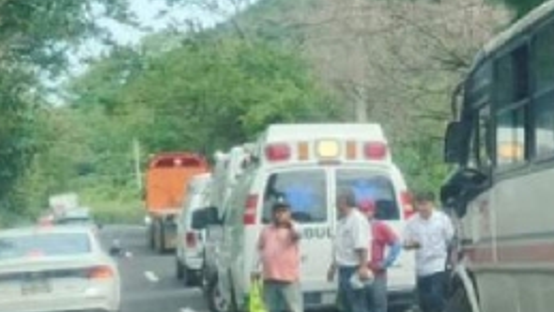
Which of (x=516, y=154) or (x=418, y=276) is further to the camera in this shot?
(x=418, y=276)

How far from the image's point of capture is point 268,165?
58.1ft

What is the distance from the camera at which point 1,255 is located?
18127 mm

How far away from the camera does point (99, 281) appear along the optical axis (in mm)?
18423

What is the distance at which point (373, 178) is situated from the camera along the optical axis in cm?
1768

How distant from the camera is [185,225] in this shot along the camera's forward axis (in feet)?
83.9

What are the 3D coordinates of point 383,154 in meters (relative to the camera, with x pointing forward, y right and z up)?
(17.52, 1.05, 0.01)

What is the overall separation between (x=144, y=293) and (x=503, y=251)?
12.3 metres

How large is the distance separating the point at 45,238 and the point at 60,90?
1775 mm

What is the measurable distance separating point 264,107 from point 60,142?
2.24 meters

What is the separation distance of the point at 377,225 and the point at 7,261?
3762mm

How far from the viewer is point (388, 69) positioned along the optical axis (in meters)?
17.6

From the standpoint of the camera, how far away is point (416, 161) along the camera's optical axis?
18483 millimetres

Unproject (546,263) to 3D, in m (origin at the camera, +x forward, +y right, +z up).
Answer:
(12.35, 1.87, -0.75)

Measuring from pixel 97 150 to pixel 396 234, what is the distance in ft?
10.9

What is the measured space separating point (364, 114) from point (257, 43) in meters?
1.85

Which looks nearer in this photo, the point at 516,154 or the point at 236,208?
the point at 516,154

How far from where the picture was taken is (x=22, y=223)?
1892 cm

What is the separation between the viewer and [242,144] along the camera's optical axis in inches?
718

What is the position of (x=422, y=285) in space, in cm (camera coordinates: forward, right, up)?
(1696, 138, -123)
